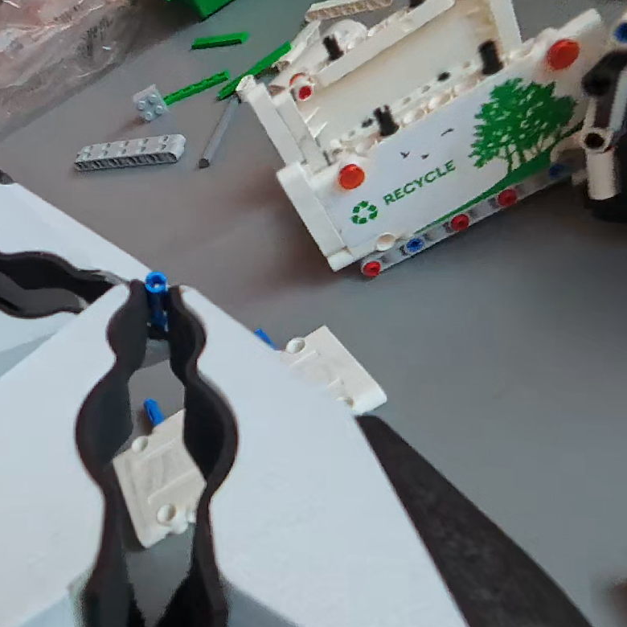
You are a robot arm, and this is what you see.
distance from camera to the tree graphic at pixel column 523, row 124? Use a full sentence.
In this image, the depth of the tree graphic at pixel column 523, row 124 is roughly 8.9in.

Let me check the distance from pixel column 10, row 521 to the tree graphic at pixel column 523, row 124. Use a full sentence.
The real-world distance between pixel column 10, row 521 and the tree graphic at pixel column 523, row 124 is approximately 7.9in.

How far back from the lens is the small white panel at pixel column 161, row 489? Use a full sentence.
The distance between the camera and the small white panel at pixel column 161, row 489 comes out to 8.0in.

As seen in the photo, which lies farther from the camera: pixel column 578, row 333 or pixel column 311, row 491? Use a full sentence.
Given pixel column 578, row 333 and pixel column 311, row 491, the farther one from the lens is pixel column 578, row 333.

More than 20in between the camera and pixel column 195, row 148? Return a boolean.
False

